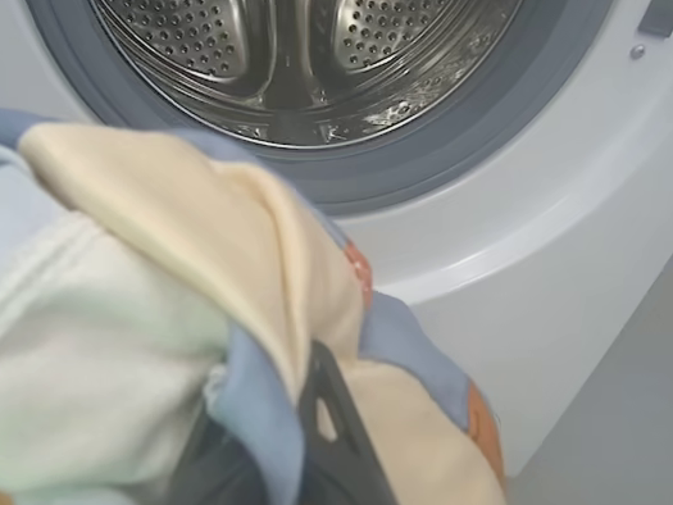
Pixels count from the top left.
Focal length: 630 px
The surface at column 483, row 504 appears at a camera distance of 111 mm.
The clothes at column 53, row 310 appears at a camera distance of 78 mm.
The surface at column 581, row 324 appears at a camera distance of 522 mm.
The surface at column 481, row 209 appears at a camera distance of 458 mm.
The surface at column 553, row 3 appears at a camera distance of 389 mm.
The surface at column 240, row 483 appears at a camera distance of 72 mm.
